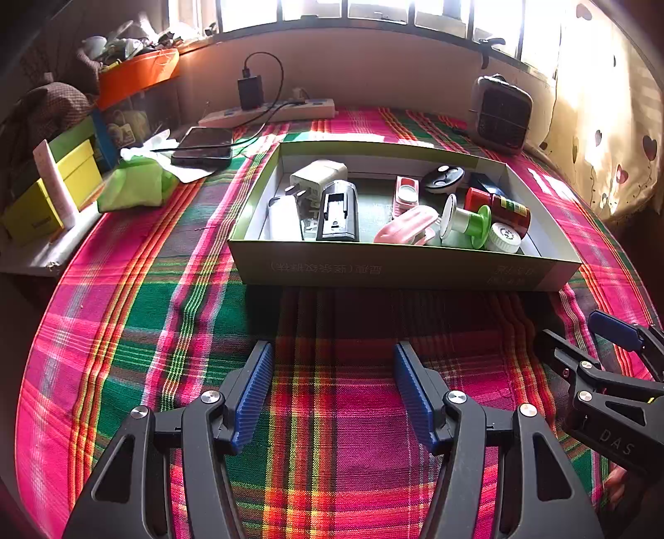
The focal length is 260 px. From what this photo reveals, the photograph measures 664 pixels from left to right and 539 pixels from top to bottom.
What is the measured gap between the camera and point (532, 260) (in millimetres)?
120

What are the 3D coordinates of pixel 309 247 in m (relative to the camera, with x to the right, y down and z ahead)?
(-0.011, -0.017, 0.125)

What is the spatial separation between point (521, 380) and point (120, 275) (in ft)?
0.97

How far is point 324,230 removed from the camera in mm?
152

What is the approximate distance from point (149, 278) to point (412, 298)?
0.18m

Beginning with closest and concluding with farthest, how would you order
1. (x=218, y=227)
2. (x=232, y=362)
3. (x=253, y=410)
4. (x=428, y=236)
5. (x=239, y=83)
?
(x=253, y=410), (x=232, y=362), (x=428, y=236), (x=218, y=227), (x=239, y=83)

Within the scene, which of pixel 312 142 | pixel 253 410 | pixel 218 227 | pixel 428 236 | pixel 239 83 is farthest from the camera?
pixel 239 83

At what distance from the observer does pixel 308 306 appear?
0.14 meters

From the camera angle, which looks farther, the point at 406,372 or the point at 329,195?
the point at 329,195

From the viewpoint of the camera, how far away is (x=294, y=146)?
218 millimetres

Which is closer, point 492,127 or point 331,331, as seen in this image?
point 331,331

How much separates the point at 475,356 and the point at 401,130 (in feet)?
1.20

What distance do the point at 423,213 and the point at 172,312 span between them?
0.572ft

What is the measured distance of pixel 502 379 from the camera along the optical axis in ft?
0.36

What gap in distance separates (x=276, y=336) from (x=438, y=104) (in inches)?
23.66

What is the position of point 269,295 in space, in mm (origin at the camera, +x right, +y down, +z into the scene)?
(-36, 8, 147)

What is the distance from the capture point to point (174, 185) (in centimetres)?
23.1

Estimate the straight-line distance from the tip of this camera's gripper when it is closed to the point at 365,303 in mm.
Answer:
33

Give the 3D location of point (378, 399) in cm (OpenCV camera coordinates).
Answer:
(2.2, 5.5, 11.0)

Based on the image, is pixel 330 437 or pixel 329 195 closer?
pixel 330 437

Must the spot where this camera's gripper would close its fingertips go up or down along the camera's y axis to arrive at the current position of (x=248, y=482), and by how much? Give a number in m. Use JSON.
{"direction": "down", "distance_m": 0.055}

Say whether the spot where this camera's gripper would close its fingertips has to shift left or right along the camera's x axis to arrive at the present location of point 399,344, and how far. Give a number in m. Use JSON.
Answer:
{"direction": "right", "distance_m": 0.031}

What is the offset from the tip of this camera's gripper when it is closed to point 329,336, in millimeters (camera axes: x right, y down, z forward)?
(-1, -6, 0)

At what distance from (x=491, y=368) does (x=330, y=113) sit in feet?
1.46

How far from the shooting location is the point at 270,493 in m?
0.08

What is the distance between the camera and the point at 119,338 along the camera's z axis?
125mm

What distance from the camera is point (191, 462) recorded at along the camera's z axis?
1.76 inches
